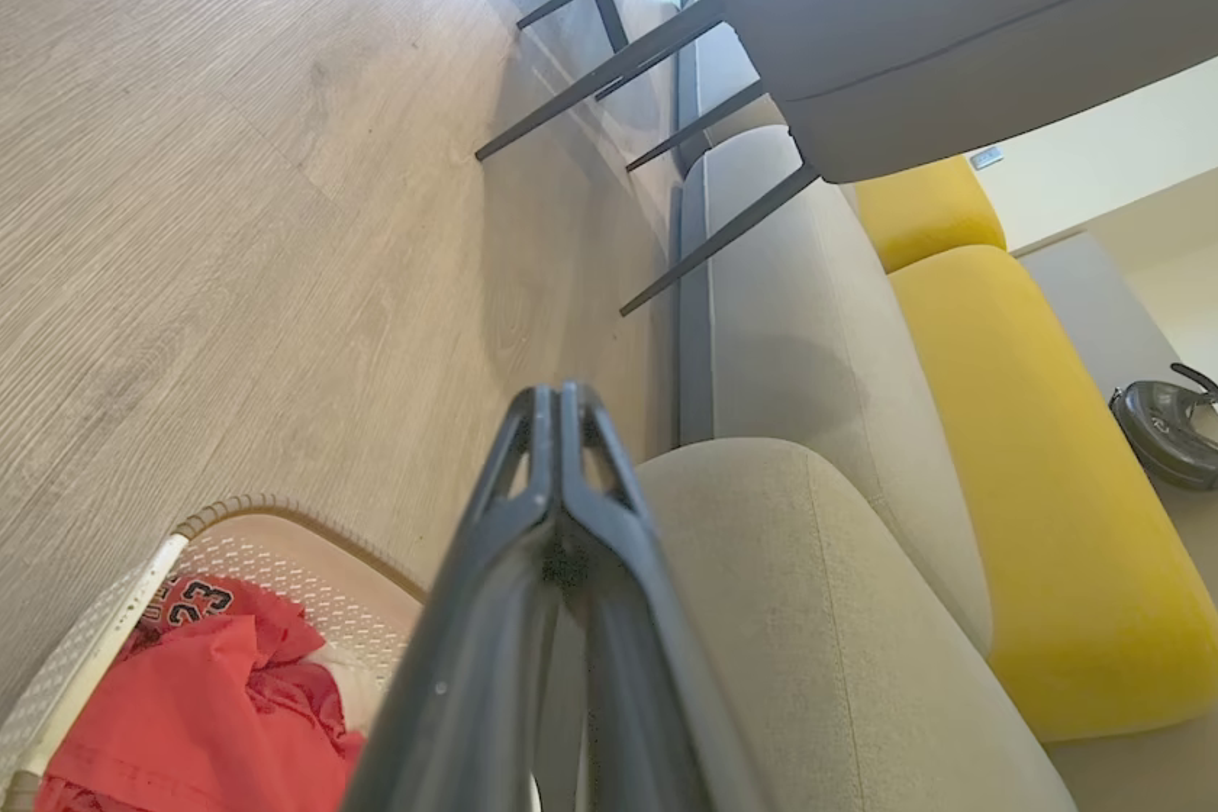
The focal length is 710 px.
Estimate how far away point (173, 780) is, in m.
0.37
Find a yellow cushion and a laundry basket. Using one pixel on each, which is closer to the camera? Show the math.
Yellow cushion: pixel (1108, 645), depth ≈ 121.6 cm
Laundry basket: pixel (251, 541), depth ≈ 43.7 cm
Comparison: 43.7 < 121.6
Closer to the camera: laundry basket
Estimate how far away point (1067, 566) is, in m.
1.30
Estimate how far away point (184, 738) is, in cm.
38.4
